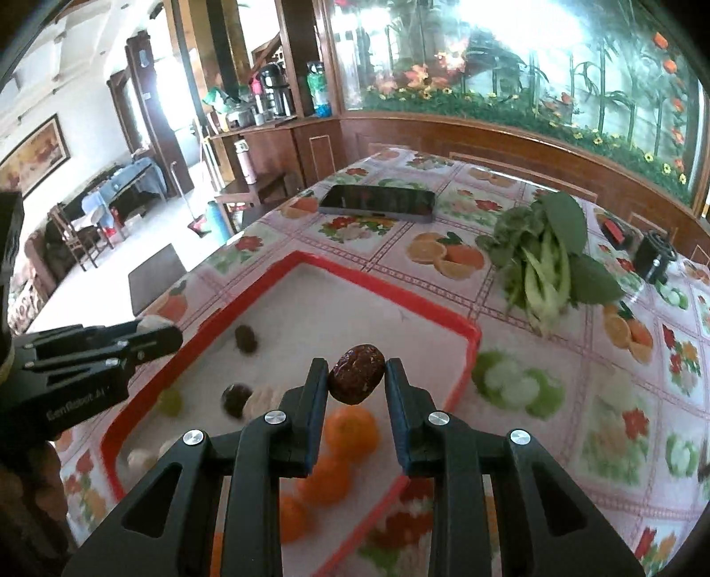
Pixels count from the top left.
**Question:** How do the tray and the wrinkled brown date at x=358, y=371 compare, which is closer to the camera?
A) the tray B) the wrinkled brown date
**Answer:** B)

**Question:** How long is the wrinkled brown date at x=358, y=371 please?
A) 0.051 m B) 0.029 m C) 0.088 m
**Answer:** B)

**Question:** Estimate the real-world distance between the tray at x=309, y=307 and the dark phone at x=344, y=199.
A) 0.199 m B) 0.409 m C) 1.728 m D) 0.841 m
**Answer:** A)

